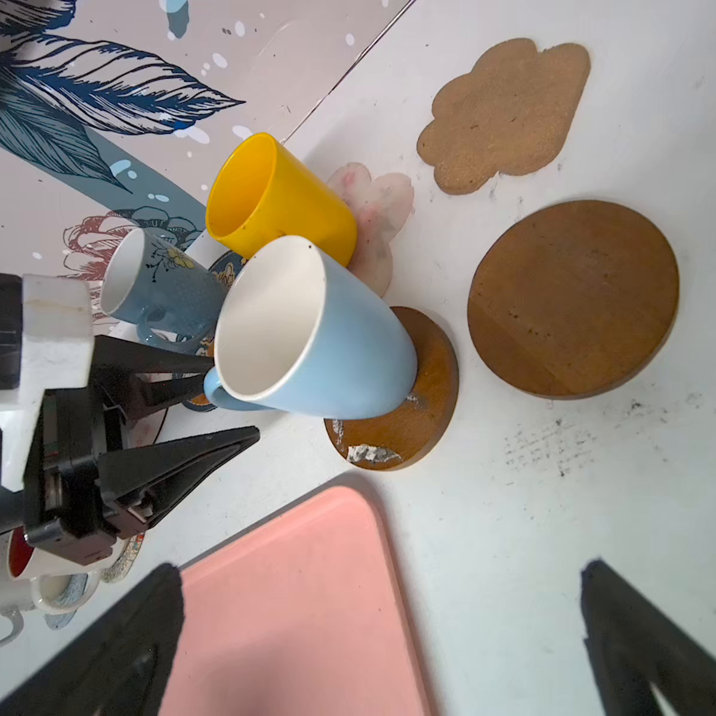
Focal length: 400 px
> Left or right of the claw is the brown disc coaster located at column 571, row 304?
Right for the brown disc coaster located at column 571, row 304.
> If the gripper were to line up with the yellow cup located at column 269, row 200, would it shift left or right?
That's left.
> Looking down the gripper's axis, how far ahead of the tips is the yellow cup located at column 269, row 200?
219 mm in the pointing direction.
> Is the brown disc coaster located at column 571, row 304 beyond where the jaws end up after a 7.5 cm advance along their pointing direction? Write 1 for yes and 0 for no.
1
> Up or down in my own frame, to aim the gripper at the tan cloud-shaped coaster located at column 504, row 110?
You'd move up.
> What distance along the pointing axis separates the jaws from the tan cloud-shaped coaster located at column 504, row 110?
270 mm from the fingertips.
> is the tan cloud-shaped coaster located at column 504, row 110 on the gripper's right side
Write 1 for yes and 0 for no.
1
